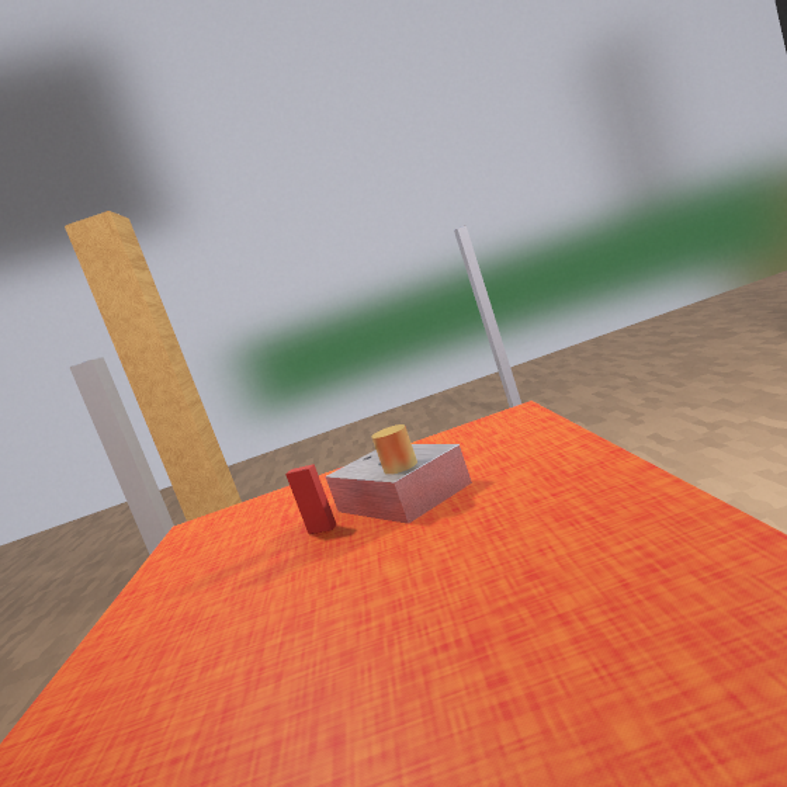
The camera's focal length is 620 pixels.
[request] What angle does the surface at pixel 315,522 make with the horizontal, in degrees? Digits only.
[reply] 90
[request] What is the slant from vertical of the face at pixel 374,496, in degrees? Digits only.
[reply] 0
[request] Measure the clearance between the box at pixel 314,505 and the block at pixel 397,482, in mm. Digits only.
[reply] 26
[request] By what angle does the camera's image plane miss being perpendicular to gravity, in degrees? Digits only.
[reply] 81
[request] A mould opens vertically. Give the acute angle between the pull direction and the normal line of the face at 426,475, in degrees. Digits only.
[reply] 90
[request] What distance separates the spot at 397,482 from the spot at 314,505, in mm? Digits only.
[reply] 116
